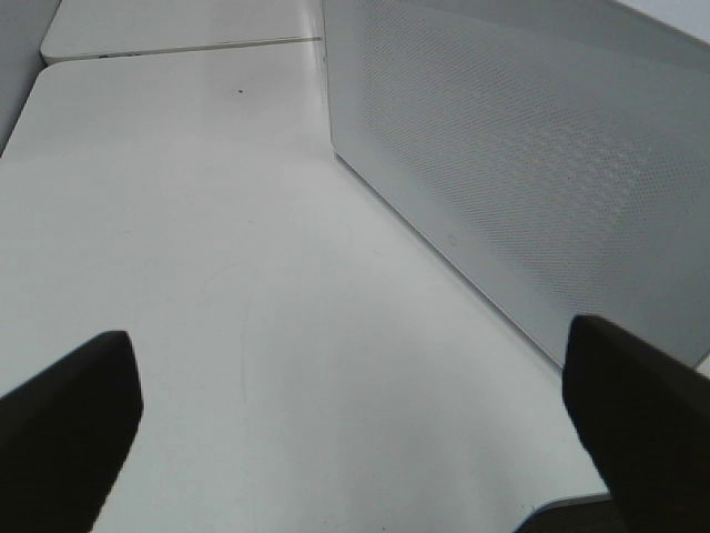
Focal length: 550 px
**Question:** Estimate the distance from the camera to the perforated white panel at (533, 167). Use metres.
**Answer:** roughly 0.316 metres

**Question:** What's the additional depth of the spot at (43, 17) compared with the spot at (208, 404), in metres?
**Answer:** roughly 0.333 metres

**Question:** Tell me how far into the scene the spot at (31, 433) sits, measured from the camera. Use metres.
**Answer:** roughly 0.084 metres

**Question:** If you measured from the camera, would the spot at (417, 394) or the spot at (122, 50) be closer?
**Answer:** the spot at (417, 394)

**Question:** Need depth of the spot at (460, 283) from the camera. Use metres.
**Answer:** roughly 0.449 metres

